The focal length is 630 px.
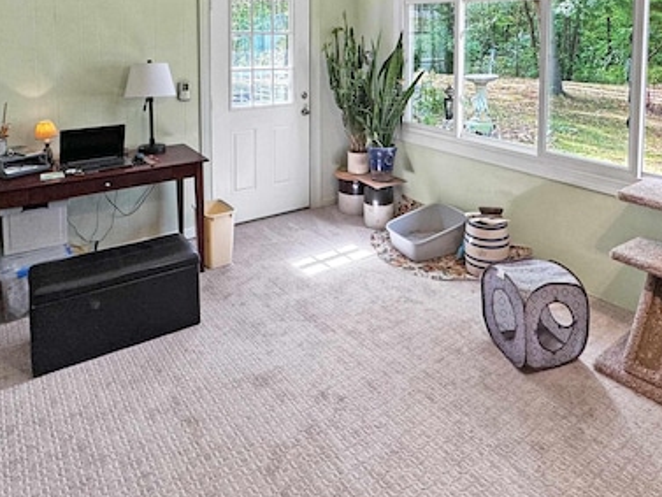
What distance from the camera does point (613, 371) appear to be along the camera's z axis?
9.33ft

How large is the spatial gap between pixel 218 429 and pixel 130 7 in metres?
2.99

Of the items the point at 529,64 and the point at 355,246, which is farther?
the point at 355,246

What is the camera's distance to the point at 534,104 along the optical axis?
395 centimetres

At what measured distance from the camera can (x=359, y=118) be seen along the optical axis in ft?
17.0

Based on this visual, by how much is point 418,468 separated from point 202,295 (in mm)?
1914

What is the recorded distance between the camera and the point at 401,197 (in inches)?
205

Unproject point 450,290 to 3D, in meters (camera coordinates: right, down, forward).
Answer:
(0.74, 0.25, 3.87)

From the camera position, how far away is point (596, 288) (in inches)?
145

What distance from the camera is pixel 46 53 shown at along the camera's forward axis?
3.99m

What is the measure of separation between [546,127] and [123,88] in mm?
2832

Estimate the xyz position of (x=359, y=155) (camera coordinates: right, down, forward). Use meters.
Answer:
(0.24, -0.77, 5.16)

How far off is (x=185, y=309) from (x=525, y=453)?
1.85 metres

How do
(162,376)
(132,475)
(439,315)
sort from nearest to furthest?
1. (132,475)
2. (162,376)
3. (439,315)

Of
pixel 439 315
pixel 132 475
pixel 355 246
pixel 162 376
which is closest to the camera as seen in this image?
pixel 132 475

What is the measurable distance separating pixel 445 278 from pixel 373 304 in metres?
0.61

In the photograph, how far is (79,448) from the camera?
2.52m

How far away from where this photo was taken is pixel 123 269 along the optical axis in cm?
318

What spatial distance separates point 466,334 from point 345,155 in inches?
106

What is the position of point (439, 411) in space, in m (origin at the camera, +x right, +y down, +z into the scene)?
(0.46, 0.67, 2.67)

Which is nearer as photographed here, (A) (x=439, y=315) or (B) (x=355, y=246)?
(A) (x=439, y=315)

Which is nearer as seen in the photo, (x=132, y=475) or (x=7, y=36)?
(x=132, y=475)

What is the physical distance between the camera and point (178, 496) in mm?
2255
